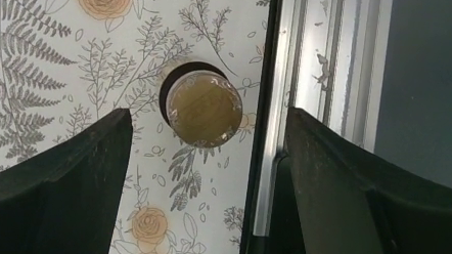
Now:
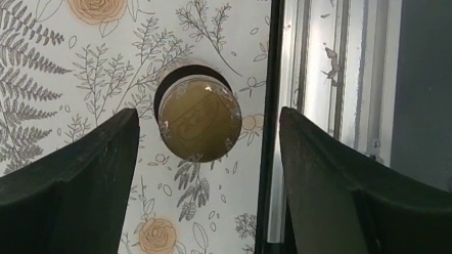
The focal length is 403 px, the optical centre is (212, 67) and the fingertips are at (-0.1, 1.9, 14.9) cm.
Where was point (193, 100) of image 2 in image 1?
[200, 91]
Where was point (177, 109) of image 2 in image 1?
[186, 98]
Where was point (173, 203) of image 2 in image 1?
[166, 193]
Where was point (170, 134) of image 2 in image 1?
[178, 121]
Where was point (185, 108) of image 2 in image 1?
[193, 98]
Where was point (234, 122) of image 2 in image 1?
[236, 113]
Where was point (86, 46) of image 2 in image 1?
[91, 40]
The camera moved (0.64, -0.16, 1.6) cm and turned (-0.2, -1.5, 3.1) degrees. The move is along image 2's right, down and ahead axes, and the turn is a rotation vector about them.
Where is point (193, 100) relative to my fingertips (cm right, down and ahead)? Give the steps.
Match in image 1: (200, 91)
Lens distortion: small
With the camera's turn undone = (200, 91) rotated by (0.2, 1.5, -3.1) degrees = (212, 90)
Shift in x = 212 − 193 = 19 px
Pixels from centre = 212 − 212 = 0 px
Depth = (focal length × move right − pixels from centre × move ahead) ÷ shift = (403 × 0.64 − 0 × 1.6) ÷ 19 = (257.92 − 0) ÷ 19 = 257.92 ÷ 19 = 13.6 cm
Right of the camera = (x − centre x) × depth ÷ focal length = (193 − 212) × 13.6 ÷ 403 = -0.6 cm
Down from the camera = (y − centre y) × depth ÷ focal length = (100 − 67) × 13.6 ÷ 403 = 1.1 cm
From the fingertips = (right, down, depth) − fingertips = (-0.6, 1.1, 13.6) − (-0.1, 1.9, 14.9) = (-0.5, -0.8, -1.3) cm
Is that point where the fingertips would close? maybe
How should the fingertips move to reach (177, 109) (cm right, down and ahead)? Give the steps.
Match in image 1: (186, 98)
Lens distortion: small
With the camera's turn undone = (186, 98) rotated by (0.2, 1.5, -3.1) degrees = (198, 98)
Shift in x = 198 − 177 = 21 px
Pixels from centre = 198 − 212 = -14 px
Depth = (focal length × move right − pixels from centre × move ahead) ÷ shift = (403 × 0.64 − (-14) × 1.6) ÷ 21 = (257.92 − (-22.4)) ÷ 21 = 280.32 ÷ 21 = 13.3 cm
Right of the camera = (x − centre x) × depth ÷ focal length = (177 − 212) × 13.3 ÷ 403 = -1.2 cm
Down from the camera = (y − centre y) × depth ÷ focal length = (109 − 67) × 13.3 ÷ 403 = 1.4 cm
From the fingertips = (right, down, depth) − fingertips = (-1.2, 1.4, 13.3) − (-0.1, 1.9, 14.9) = (-1.1, -0.5, -1.6) cm
Is that point where the fingertips would close? maybe
